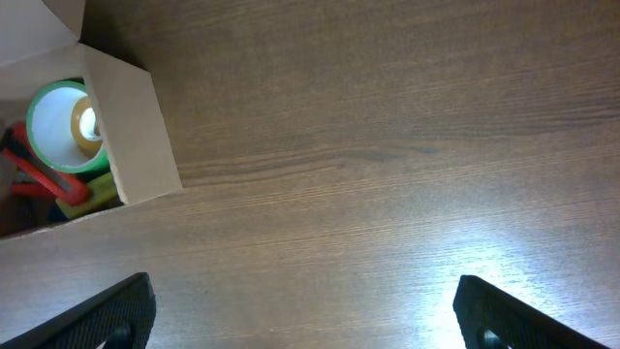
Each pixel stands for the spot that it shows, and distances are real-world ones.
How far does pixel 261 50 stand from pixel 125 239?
0.879 ft

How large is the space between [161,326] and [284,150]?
25.6cm

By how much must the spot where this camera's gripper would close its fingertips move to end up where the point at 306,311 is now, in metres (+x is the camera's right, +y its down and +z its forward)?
(-0.001, 0.122, 0.262)

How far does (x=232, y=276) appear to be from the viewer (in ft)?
1.183

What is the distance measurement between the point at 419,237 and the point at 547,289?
14.7 centimetres

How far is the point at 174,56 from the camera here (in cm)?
34.7

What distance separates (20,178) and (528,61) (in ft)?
1.890

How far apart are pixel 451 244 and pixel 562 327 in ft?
0.978

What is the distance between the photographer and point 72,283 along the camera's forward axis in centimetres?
37.6

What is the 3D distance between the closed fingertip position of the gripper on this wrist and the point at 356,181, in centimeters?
25.4

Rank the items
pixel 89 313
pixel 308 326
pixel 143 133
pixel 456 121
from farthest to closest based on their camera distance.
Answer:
pixel 308 326 > pixel 456 121 > pixel 143 133 > pixel 89 313

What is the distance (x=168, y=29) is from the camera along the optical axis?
13.61 inches

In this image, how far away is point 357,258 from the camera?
1.142 feet

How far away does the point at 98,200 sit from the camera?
32.7cm

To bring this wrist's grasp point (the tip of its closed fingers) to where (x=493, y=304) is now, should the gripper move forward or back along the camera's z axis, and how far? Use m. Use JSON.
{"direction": "back", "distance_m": 0.018}

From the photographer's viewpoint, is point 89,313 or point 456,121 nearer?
point 89,313

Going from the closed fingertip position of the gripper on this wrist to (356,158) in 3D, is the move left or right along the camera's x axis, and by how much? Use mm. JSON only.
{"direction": "right", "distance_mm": 53}

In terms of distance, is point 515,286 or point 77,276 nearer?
point 515,286

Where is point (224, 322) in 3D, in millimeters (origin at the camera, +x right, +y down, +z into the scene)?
(-97, 174, 365)

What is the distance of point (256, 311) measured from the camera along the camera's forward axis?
362 millimetres

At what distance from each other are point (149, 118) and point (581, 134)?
448 millimetres

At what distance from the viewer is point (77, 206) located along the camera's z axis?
1.064 ft

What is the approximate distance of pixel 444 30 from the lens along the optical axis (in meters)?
0.324

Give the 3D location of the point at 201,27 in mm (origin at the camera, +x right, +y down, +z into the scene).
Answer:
(-116, -160, 343)

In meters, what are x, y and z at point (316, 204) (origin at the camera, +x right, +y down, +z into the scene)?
(0.010, 0.034, 0.347)

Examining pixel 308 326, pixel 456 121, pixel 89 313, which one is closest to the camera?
pixel 89 313
